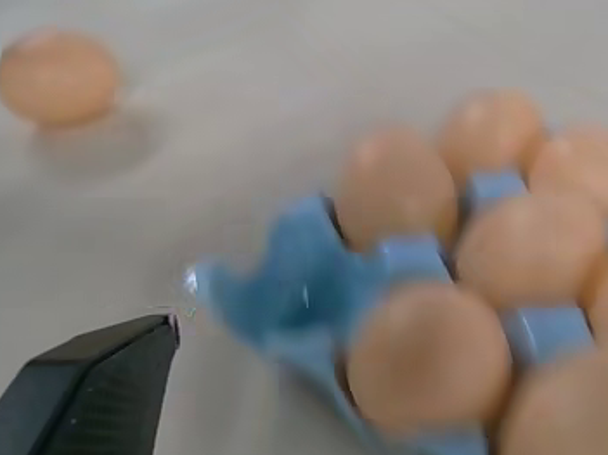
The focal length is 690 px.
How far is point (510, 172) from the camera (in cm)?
23.3
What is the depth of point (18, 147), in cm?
29.9
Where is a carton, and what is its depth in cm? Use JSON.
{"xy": [290, 286], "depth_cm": 21.5}
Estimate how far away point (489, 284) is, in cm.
19.6
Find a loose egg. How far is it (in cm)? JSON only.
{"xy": [58, 76], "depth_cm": 28.9}
